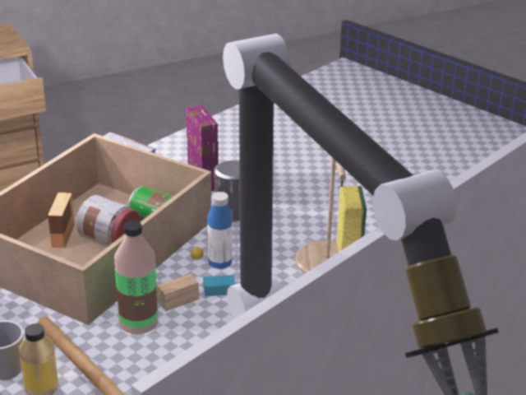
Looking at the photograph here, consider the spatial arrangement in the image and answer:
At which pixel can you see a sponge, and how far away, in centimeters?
(351, 216), 162.9 centimeters

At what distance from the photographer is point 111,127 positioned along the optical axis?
4219mm

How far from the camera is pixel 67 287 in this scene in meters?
1.759

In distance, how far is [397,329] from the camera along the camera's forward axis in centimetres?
175.8

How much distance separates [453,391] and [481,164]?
2.312ft

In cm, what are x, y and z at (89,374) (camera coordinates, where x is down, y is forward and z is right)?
(29.0, 164.0, -28.6)

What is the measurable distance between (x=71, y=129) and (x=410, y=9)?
208.1cm

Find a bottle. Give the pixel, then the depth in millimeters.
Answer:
(136, 281), 1699 millimeters

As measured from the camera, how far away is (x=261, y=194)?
1.550 meters

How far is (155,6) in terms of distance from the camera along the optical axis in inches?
181.57

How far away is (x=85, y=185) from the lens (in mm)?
2150

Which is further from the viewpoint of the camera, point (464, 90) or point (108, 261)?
point (464, 90)

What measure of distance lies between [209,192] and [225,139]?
0.371m

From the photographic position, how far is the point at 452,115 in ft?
8.220

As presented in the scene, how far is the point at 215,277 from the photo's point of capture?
186.6 centimetres

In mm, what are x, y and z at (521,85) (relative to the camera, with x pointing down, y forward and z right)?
(-273, 2427, 629)

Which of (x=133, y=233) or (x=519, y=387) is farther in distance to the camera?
(x=519, y=387)

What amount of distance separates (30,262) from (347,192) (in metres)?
0.581
